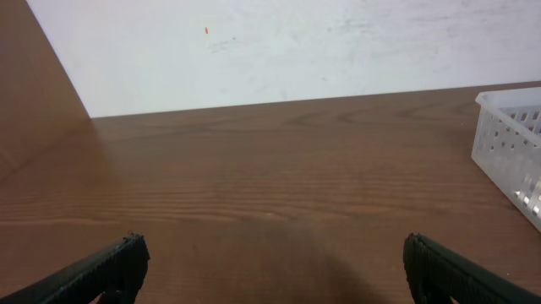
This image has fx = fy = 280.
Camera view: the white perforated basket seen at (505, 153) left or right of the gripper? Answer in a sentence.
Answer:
From the hand's current position, the white perforated basket is to the right.
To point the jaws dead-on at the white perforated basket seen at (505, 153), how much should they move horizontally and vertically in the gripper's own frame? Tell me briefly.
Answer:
You'd move 25.5 cm to the right and 5.9 cm down.
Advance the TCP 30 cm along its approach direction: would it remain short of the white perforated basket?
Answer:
no
